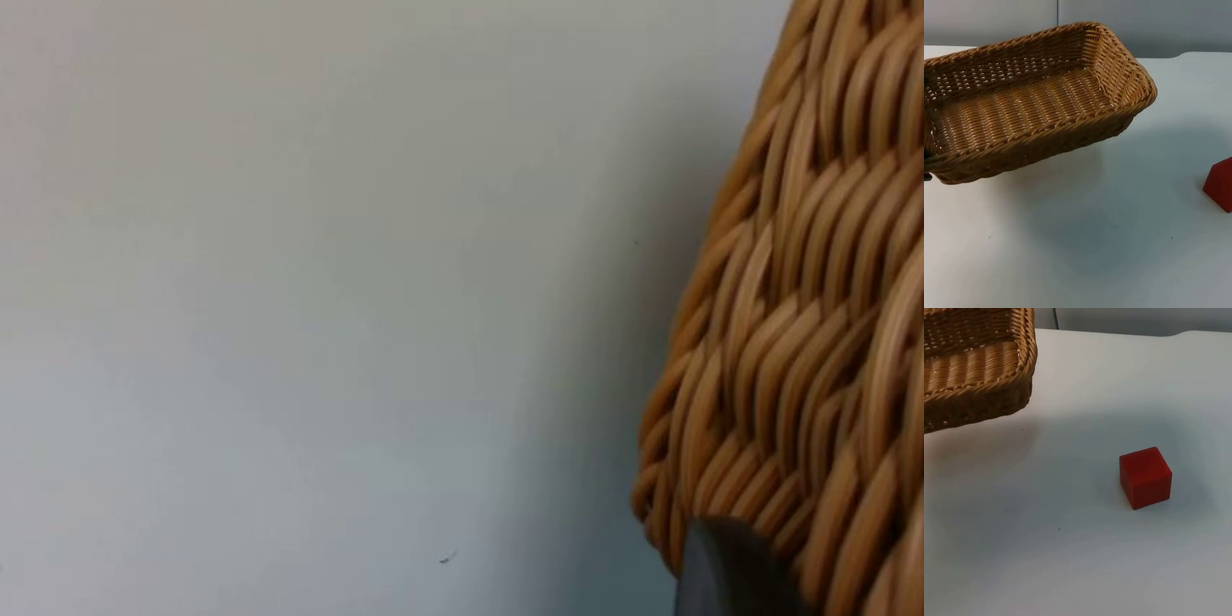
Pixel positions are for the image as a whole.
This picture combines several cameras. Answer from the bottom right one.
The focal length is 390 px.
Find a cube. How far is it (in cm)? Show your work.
Location: (1144, 476)
Opposite edges: (1137, 451), (1154, 503)
Size in pixels = √((1154 − 1137)² + (503 − 451)²) = 55 px
Physical size ≈ 6.7 cm
Distance from the camera = focal length × physical size / size in pixels = 390 × 6.7 / 55 = 47.5 cm
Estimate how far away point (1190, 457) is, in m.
0.534
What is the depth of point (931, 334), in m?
0.510
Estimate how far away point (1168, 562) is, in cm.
43.1
